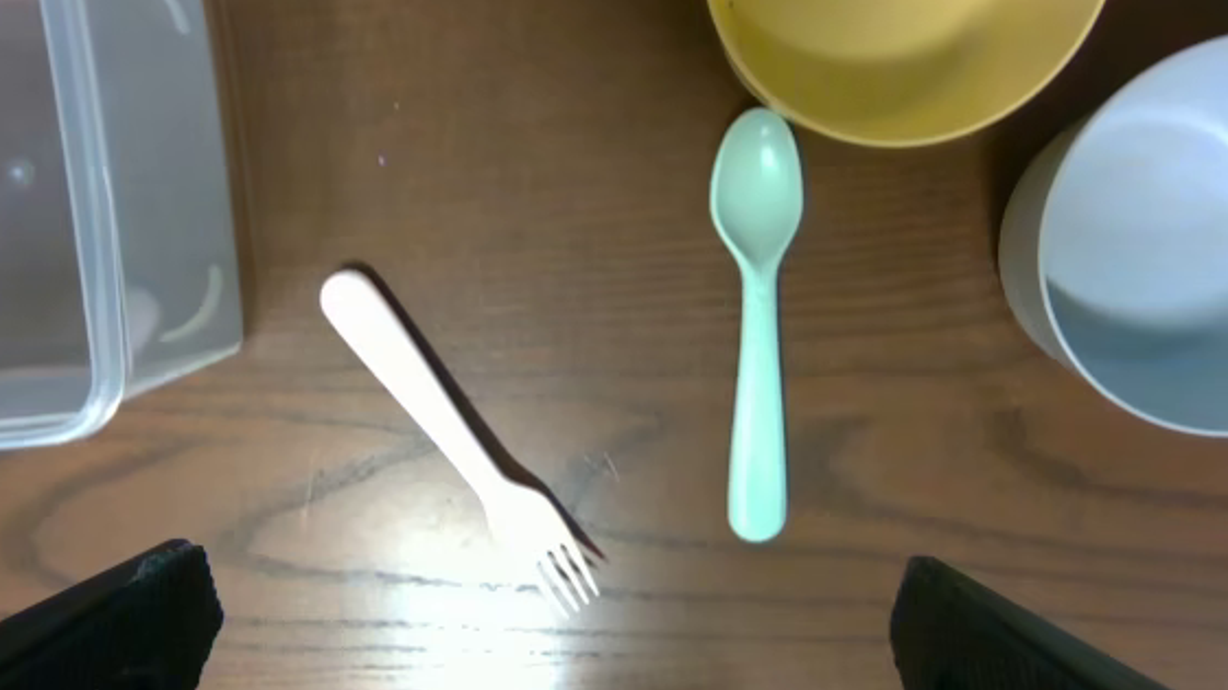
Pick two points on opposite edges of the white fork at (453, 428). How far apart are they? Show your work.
Actual span ≈ 16.4 cm
Edge pixels: (336, 275), (586, 602)
Span in pixels = √((586 - 336)² + (602 - 275)²) = 412 px
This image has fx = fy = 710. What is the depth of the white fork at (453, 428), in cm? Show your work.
Distance from the camera = focal length × actual span / span in pixels = 710 × 16.4 / 412 = 28.3 cm
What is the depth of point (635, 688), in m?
0.292
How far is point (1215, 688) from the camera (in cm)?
27.4
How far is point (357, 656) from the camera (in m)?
0.298
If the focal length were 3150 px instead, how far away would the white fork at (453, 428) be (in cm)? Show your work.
Distance from the camera = focal length × actual span / span in pixels = 3150 × 16.4 / 412 = 125.4 cm
